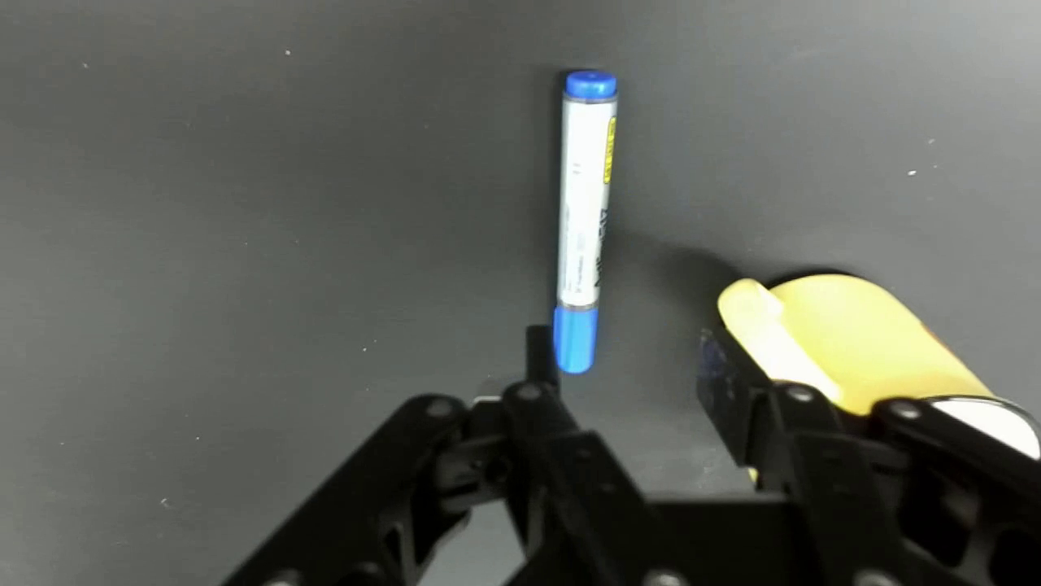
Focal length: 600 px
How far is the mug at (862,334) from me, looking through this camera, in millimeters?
218mm
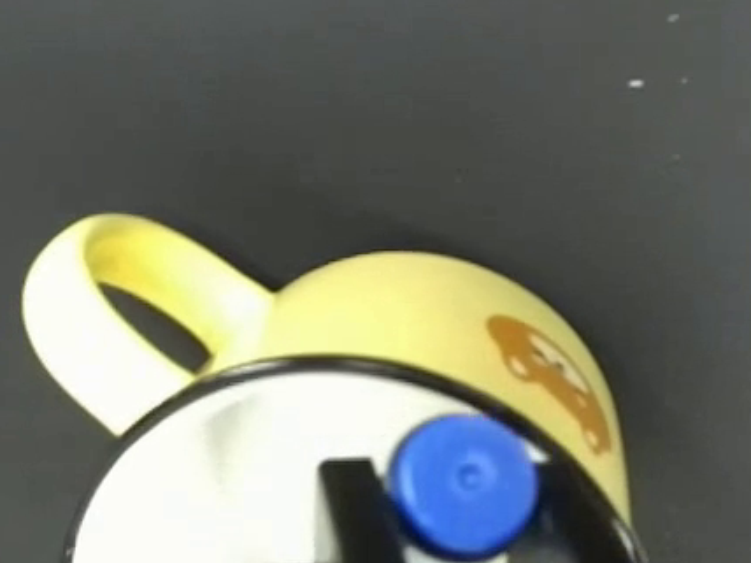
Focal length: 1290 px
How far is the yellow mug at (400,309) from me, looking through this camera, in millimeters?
219mm
